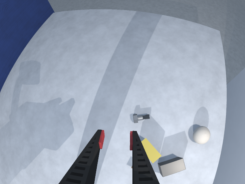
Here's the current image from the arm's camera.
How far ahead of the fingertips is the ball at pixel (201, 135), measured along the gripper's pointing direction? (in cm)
14.9 cm
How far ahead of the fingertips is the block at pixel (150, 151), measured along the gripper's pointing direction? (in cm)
13.6 cm
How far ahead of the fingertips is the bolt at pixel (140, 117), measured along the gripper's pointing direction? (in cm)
23.1 cm
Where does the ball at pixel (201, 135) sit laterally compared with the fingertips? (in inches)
right: 8.6 in
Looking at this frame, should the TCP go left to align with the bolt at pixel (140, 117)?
nope
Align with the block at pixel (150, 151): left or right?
right
